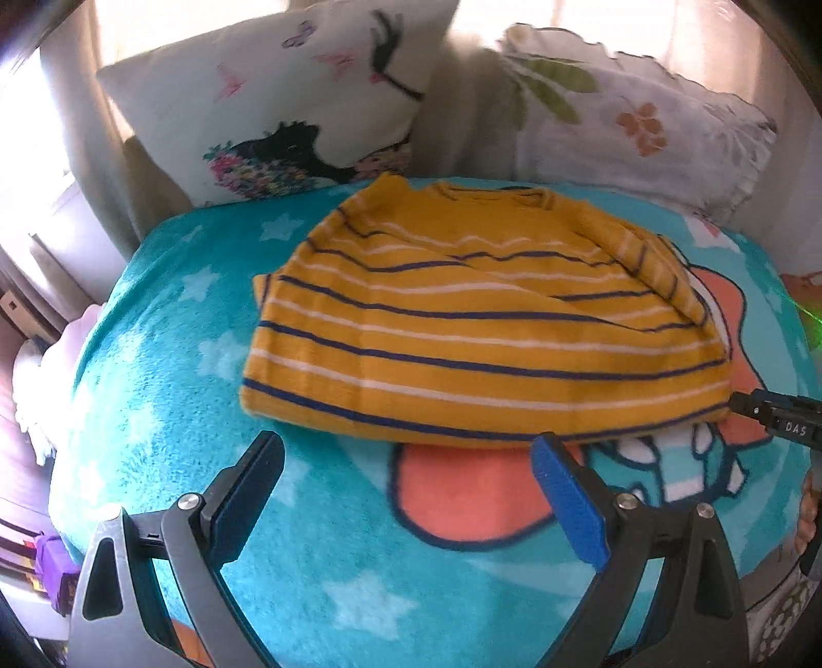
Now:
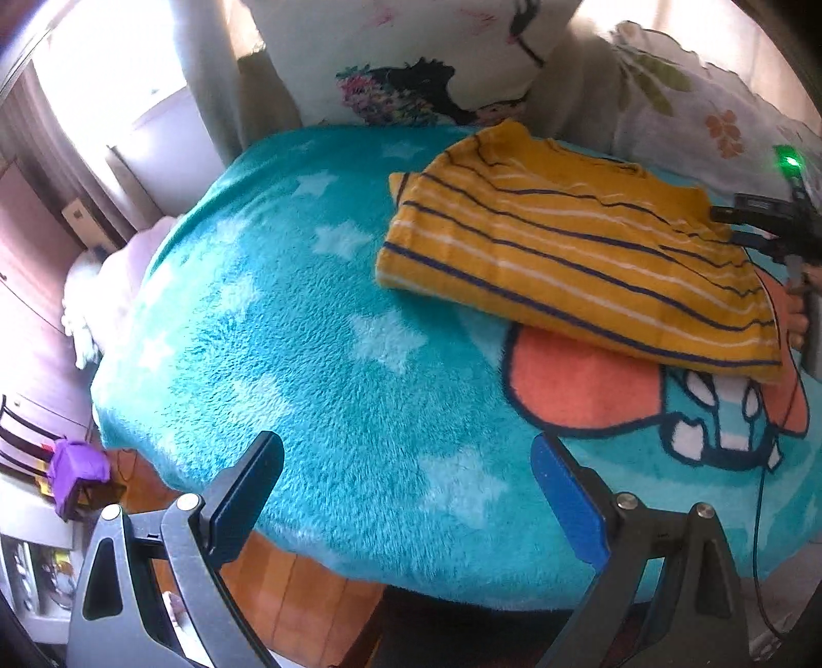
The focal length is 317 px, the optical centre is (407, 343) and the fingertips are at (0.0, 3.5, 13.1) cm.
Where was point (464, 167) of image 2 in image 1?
[330, 252]
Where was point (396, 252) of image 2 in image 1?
[256, 389]
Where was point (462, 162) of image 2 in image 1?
[328, 246]
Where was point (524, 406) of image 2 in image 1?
[419, 526]
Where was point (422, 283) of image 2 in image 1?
[287, 418]
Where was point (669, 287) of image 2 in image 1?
[582, 357]
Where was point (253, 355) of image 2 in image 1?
[165, 490]
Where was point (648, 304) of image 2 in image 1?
[556, 388]
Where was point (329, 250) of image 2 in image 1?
[211, 371]
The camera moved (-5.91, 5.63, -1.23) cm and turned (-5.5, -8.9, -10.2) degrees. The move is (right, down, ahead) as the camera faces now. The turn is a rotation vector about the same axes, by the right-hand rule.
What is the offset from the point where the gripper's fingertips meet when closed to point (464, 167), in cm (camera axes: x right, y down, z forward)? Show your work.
In image 1: (330, 252)
Lens distortion: too large to triangulate
Estimated depth: about 25.0 cm
Right of the camera: about 5.2 cm
Down from the camera: about -15.8 cm
Offset = (right, down, depth) - fingertips = (5.2, -15.8, 25.0) - (0.0, 3.5, 13.1) = (5.2, -19.3, 11.9) cm
Between the fingers? no
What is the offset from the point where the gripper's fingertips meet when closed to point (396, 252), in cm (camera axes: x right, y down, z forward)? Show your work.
In image 1: (256, 389)
Lens distortion: too large to triangulate
Estimated depth: about 20.4 cm
Right of the camera = (x - centre x) * depth / focal length = (396 - 407) * 20.4 / 317 = -0.7 cm
Down from the camera = (y - centre y) * depth / focal length = (252 - 343) * 20.4 / 317 = -5.9 cm
Offset = (right, down, depth) - fingertips = (-0.7, -5.9, 20.4) - (0.0, 3.5, 13.1) = (-0.7, -9.4, 7.3) cm
Between the fingers? no
